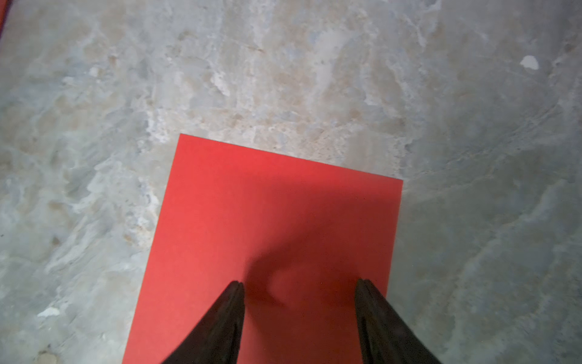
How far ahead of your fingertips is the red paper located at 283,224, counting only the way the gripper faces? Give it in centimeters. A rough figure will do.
2

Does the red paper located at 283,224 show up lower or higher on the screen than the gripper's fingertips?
higher

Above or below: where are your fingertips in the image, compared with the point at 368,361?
above

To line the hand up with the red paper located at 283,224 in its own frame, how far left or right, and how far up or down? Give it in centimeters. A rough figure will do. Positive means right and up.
-1, 2

